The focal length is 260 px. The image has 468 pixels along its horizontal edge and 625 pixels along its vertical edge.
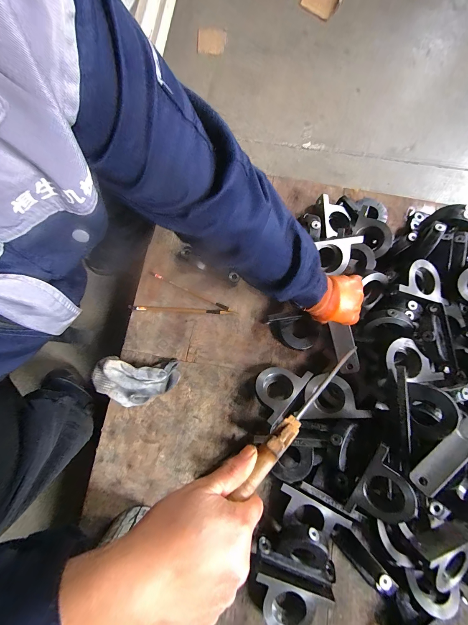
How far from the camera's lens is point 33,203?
0.193 m

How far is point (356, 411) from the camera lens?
0.514 meters

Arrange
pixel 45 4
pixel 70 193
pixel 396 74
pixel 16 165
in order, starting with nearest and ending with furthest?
1. pixel 45 4
2. pixel 16 165
3. pixel 70 193
4. pixel 396 74

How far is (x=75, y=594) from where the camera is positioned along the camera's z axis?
0.151 metres

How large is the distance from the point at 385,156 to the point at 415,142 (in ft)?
0.339

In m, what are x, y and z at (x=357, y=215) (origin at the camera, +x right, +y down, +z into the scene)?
(0.292, -0.229, 0.617)

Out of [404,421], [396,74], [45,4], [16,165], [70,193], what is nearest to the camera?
[45,4]

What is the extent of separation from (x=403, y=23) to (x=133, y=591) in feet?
5.825

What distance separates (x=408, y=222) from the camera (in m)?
0.685

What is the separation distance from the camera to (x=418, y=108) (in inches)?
35.45

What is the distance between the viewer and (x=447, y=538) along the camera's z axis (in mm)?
467

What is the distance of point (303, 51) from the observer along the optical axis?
40.45 inches

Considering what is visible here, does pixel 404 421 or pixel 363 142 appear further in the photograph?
pixel 363 142

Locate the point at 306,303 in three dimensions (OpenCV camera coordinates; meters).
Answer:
(0.122, -0.015, 0.443)

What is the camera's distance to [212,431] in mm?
561

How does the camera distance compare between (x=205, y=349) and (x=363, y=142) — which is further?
(x=363, y=142)

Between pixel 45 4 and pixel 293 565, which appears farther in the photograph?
pixel 293 565

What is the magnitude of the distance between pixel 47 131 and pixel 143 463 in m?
0.576

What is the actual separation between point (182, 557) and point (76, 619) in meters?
0.061

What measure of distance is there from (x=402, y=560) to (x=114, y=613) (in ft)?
1.834

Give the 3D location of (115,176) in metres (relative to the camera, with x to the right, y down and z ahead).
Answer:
(-0.096, -0.110, 0.212)

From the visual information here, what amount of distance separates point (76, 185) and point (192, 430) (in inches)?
20.07

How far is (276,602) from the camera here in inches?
19.59
